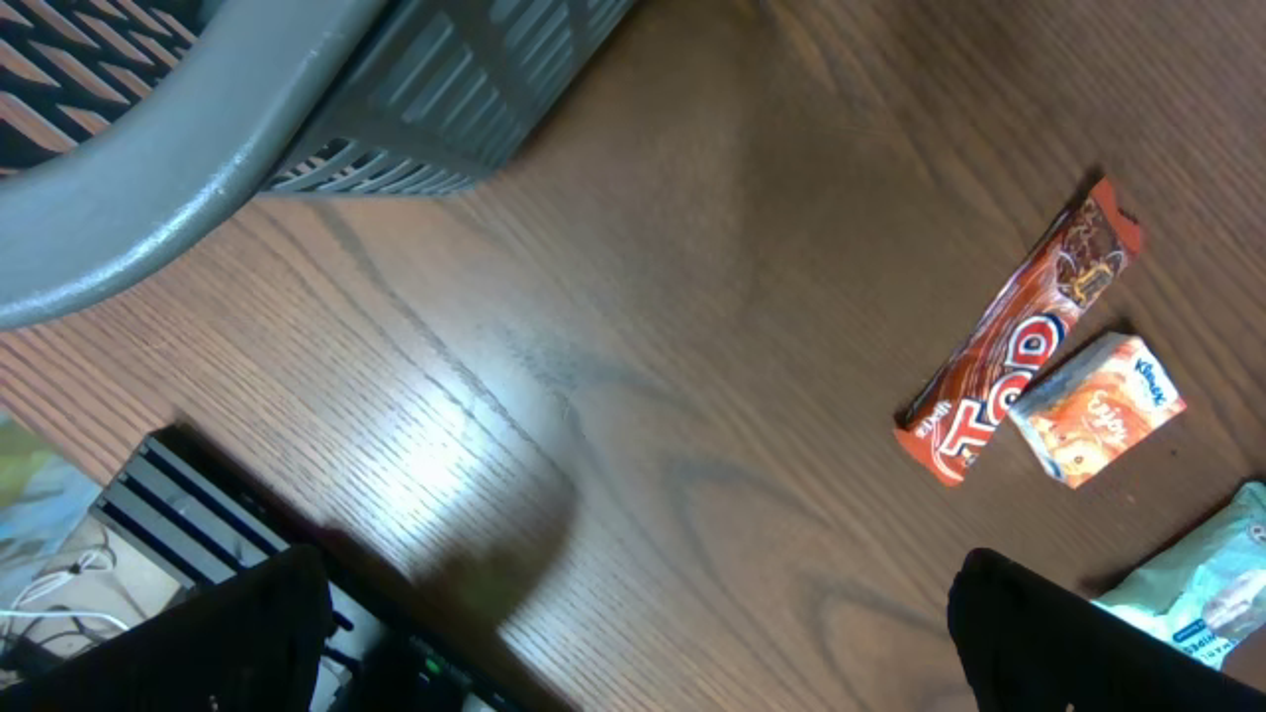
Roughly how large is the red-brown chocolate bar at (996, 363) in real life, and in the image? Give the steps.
Physical size ≈ 17.1 cm
Edges: (920, 462), (1117, 209)
Size in the image = sqrt((1117 - 920)^2 + (462 - 209)^2) = 321 px
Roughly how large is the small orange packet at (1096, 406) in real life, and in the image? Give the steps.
Physical size ≈ 7.7 cm
Edges: (1035, 452), (1157, 362)
Size in the image = sqrt((1157 - 1035)^2 + (452 - 362)^2) = 152 px
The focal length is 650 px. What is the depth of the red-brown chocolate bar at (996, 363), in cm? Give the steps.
Distance from the camera = focal length * physical size / size in the image = 650 * 17.1 / 321 = 34.6 cm
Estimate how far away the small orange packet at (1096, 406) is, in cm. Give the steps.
Distance from the camera = focal length * physical size / size in the image = 650 * 7.7 / 152 = 32.9 cm
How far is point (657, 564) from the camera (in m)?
0.380
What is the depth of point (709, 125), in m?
0.349
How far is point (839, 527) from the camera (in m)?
0.377
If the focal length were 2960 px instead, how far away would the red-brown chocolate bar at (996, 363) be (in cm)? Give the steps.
Distance from the camera = focal length * physical size / size in the image = 2960 * 17.1 / 321 = 157.7 cm
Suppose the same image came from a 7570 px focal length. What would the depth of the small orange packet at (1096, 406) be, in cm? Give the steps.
Distance from the camera = focal length * physical size / size in the image = 7570 * 7.7 / 152 = 383.5 cm
